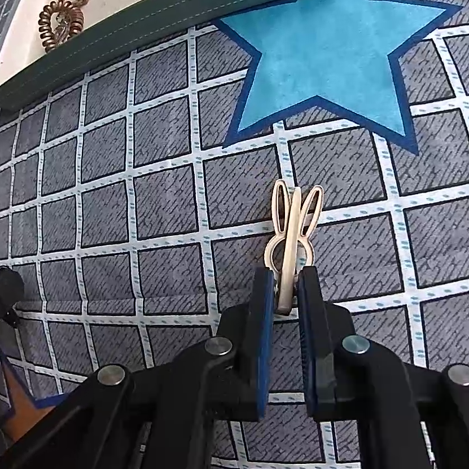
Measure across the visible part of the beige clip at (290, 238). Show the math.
Actual size ≈ 5.1 cm
Edges: (278, 313), (299, 187)
Size in the image = √((299 − 278)² + (313 − 187)²) = 128 px
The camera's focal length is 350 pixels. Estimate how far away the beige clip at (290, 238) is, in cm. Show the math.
Depth = focal length × actual size / size in the image = 350 × 5.1 / 128 = 13.9 cm
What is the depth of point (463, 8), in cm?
14.4
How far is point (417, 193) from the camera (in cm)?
13.5
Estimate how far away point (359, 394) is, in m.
0.063
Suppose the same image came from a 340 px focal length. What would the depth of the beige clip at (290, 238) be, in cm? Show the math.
Depth = focal length × actual size / size in the image = 340 × 5.1 / 128 = 13.5 cm
